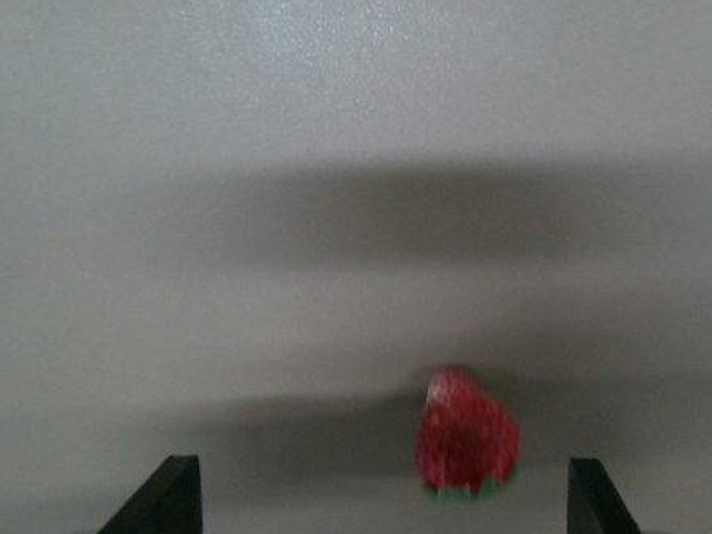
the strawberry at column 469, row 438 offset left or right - 2.3 centimetres right.
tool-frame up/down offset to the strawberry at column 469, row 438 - 0.4 centimetres up.
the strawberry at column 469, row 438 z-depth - 17.6 centimetres.
